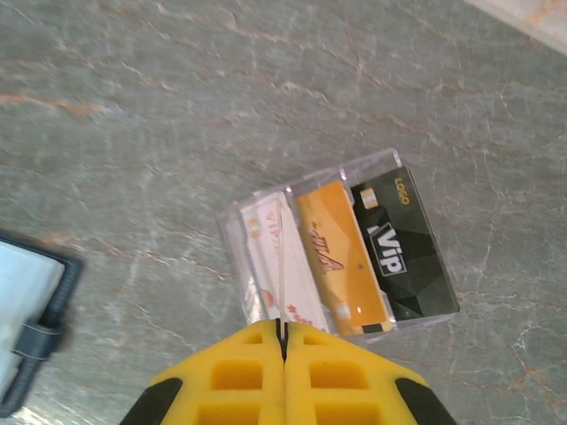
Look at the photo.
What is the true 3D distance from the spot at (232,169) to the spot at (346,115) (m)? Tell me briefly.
0.10 meters
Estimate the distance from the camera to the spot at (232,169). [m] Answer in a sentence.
The spot at (232,169) sits about 0.26 meters away.
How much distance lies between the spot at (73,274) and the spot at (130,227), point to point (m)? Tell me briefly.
About 0.05 meters.
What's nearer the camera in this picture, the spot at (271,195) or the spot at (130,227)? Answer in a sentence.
The spot at (271,195) is nearer the lens.
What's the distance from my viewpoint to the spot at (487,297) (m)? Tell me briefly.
Close to 0.26 meters.
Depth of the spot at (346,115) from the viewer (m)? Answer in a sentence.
I'd say 0.27 meters.
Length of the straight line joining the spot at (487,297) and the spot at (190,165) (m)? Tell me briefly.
Approximately 0.25 meters.
